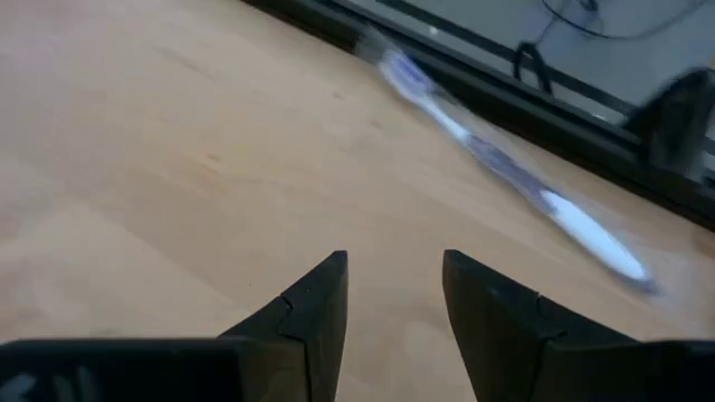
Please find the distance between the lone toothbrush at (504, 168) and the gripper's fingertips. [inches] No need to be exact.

About 5 in

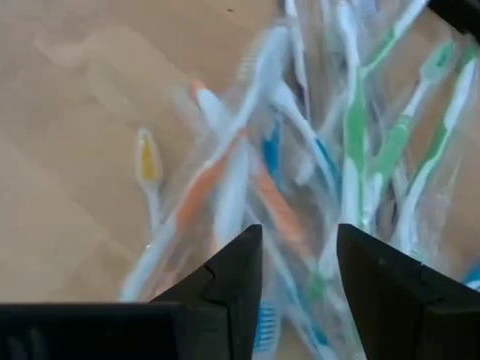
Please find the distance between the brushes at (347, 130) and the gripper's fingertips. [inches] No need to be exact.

About 3 in

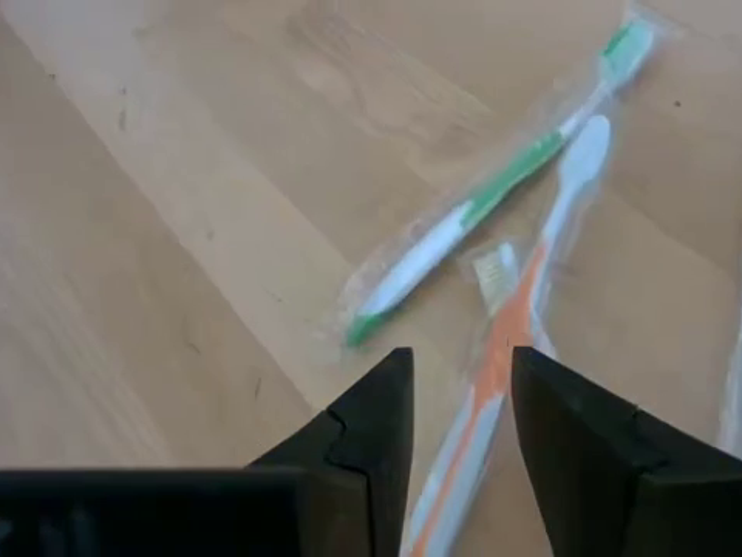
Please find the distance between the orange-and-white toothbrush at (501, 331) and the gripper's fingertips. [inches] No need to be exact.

About 3 in

